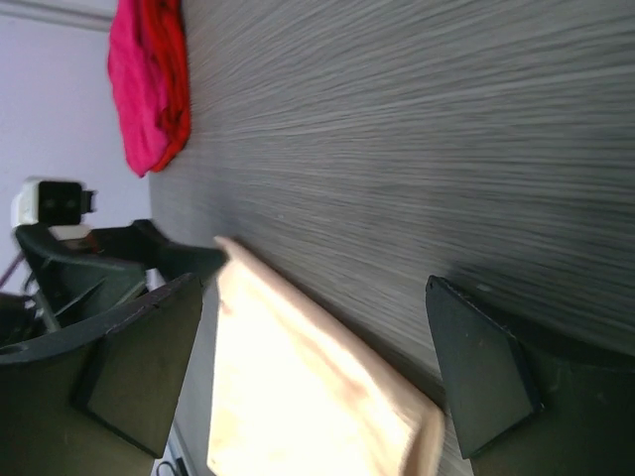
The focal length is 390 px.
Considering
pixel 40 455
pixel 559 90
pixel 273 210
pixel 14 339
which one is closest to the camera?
pixel 40 455

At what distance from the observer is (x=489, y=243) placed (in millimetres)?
131

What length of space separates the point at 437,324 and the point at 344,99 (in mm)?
116

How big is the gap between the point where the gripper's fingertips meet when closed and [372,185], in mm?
58

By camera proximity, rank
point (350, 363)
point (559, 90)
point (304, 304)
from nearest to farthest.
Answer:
point (559, 90) → point (350, 363) → point (304, 304)

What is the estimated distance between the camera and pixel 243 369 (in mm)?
323

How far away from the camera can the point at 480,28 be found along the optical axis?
0.125 metres

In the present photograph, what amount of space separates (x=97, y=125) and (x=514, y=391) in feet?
2.504

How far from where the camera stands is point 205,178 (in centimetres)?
39.7

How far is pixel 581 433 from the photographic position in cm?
6.3

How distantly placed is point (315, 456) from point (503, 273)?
172 millimetres

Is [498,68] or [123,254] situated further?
[123,254]

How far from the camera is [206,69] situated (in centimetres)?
36.4

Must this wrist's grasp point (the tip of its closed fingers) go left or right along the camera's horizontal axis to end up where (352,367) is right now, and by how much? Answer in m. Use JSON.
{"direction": "right", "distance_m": 0.019}

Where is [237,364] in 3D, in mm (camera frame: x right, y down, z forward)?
(-70, 109, 333)

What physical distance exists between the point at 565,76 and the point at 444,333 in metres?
0.084

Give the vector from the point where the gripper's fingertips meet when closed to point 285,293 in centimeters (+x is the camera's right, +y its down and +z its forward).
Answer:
(-1.9, 1.8, 10.0)

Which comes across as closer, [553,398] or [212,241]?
[553,398]

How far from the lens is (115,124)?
685mm

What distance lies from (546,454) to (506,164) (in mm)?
83

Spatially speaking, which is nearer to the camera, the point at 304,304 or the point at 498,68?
the point at 498,68

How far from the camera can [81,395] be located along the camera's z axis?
0.247ft

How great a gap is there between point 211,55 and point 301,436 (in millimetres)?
319

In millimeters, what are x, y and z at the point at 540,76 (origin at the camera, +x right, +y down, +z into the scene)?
(64, -47, 111)

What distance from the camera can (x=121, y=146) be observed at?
0.697m

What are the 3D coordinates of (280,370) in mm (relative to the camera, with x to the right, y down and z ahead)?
(-26, 91, 264)

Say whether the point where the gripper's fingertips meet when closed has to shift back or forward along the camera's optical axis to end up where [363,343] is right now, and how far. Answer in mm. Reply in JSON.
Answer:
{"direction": "forward", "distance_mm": 44}
